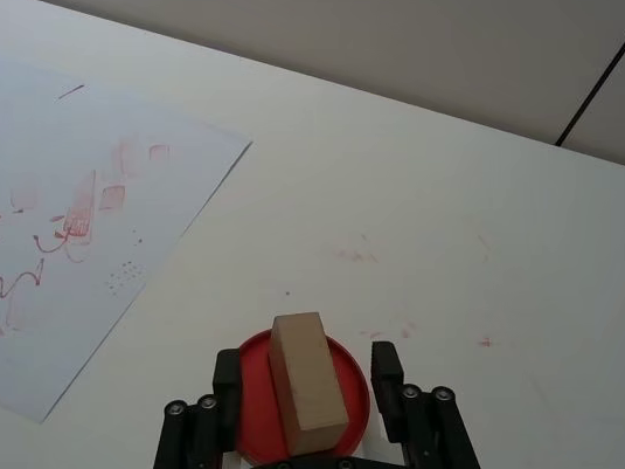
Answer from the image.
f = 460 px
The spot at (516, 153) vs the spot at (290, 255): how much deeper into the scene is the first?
10 cm
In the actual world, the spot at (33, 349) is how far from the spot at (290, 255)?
14 cm
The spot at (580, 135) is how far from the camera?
42 cm
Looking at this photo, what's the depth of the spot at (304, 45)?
40 cm
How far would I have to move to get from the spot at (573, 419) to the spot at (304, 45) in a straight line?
34 cm
